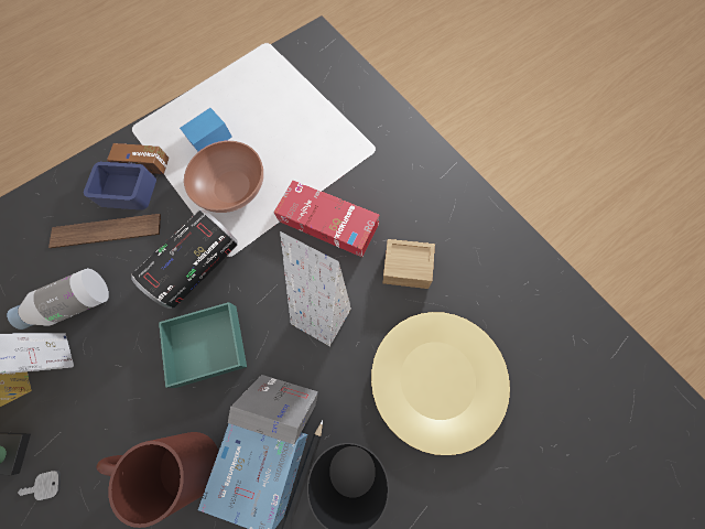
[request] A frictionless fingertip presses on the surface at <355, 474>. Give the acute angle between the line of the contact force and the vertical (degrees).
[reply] roughly 0 deg
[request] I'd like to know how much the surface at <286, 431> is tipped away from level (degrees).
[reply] roughly 27 deg
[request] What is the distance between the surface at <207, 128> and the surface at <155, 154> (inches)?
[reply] roughly 3.3 inches
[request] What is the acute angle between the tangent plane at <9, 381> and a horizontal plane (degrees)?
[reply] roughly 90 deg
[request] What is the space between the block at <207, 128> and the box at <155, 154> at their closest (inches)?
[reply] roughly 1.6 inches
